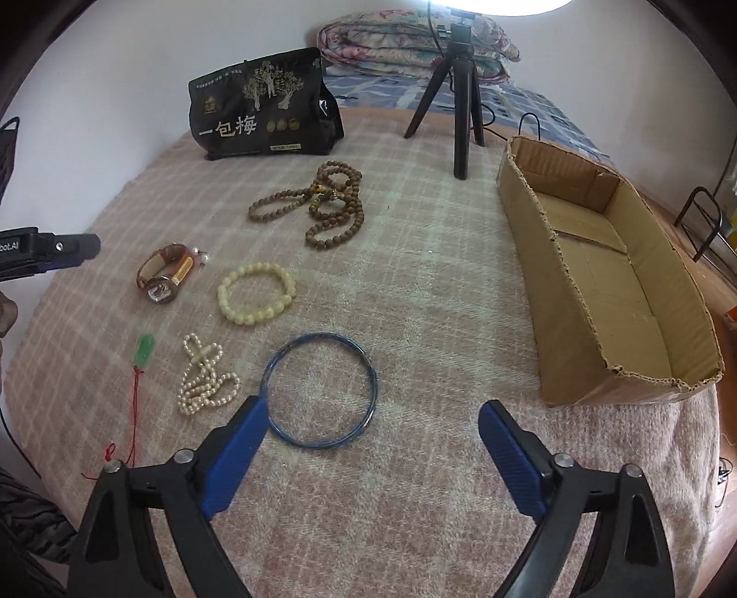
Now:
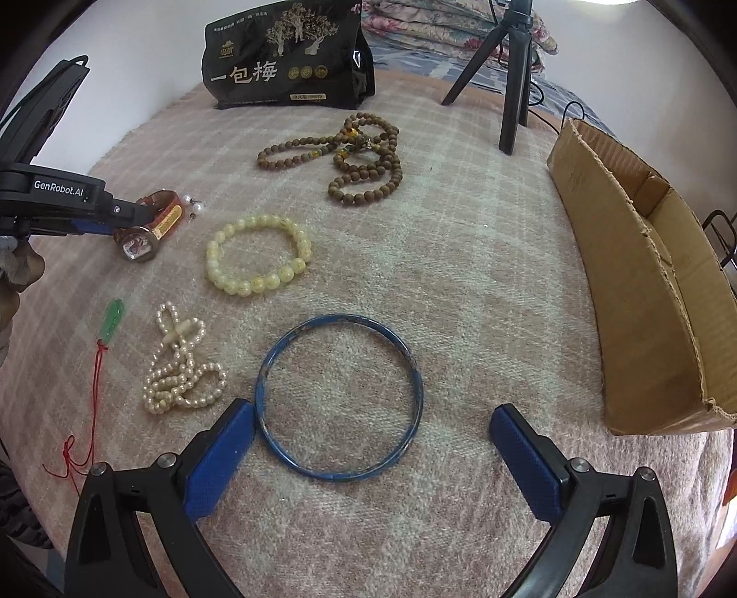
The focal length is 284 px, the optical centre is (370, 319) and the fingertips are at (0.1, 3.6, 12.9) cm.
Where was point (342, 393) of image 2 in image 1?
[322, 386]
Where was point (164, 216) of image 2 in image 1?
[179, 267]
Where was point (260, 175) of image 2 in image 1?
[252, 227]
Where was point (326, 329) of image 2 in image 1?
[309, 343]
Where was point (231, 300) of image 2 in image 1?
[240, 328]
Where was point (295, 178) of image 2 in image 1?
[279, 229]
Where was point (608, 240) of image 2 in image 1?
[532, 248]
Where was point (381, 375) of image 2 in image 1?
[349, 372]
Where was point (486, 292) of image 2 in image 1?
[427, 305]
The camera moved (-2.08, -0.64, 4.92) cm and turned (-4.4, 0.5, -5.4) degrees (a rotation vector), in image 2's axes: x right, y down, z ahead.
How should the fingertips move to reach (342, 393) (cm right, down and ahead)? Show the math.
In image 1: (322, 386)
Lens distortion: small
With the camera's turn undone = (322, 386) rotated by (4.4, -0.5, 5.4) degrees = (315, 359)
Shift in y = 359 - 393 = -34 px
Pixels from centre = 359 - 319 = 40 px
Depth = (focal length * move down - pixels from centre * move ahead) / shift = (284 * (-0.64) - 40 * 4.92) / (-34) = (-181.76 - 196.8) / (-34) = -378.56 / (-34) = 11.1 cm
Right of the camera = (x - centre x) * depth / focal length = (342 - 370) * 11.1 / 284 = -1.1 cm
Down from the camera = (y - centre y) * depth / focal length = (393 - 319) * 11.1 / 284 = 2.9 cm
Offset = (right, down, depth) - fingertips = (-1.1, 2.9, 11.1) - (0.1, 3.6, 12.9) = (-1.2, -0.7, -1.8) cm
Between the fingers? maybe
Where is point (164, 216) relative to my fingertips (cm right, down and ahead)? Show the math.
In image 1: (179, 267)
Lens distortion: too large to triangulate
Depth by eye ≈ 14.2 cm
Right of the camera ≈ -13.7 cm
Down from the camera ≈ -6.8 cm
Offset = (right, down, depth) - fingertips = (-13.7, -6.8, 14.2) - (0.1, 3.6, 12.9) = (-13.8, -10.4, 1.3) cm
Between the fingers? no
